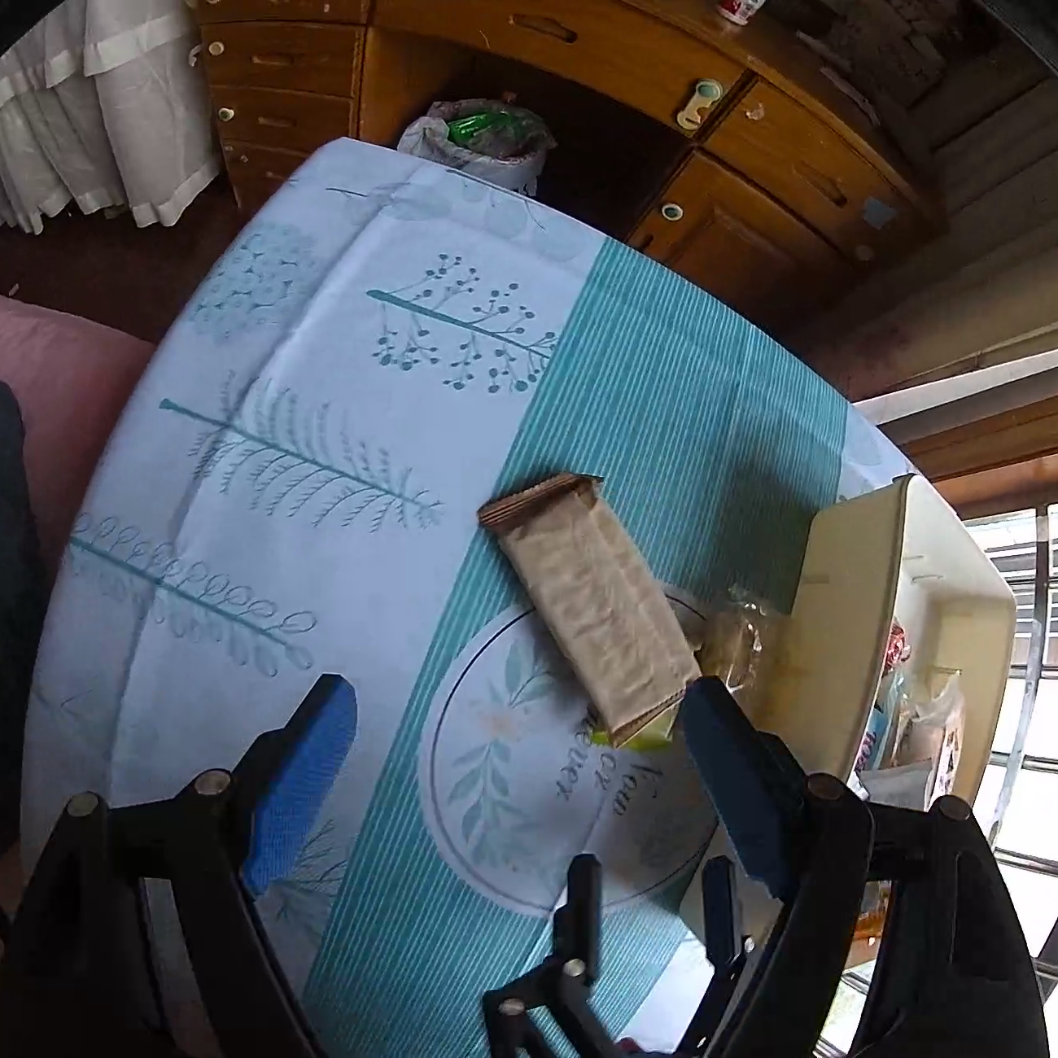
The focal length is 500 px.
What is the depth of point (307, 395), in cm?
22.6
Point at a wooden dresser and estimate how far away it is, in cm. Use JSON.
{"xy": [713, 148], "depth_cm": 46.5}
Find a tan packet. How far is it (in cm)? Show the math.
Position in the image: (591, 585)
Edge pixels: (531, 488), (664, 710)
Apparent size = √((664 - 531)² + (710 - 488)²) = 259 px
Actual size ≈ 12.6 cm
Depth = focal length × actual size / apparent size = 500 × 12.6 / 259 = 24.3 cm
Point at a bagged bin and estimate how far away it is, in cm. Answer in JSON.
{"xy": [500, 148], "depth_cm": 76.0}
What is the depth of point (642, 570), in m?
0.23
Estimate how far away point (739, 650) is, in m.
0.24
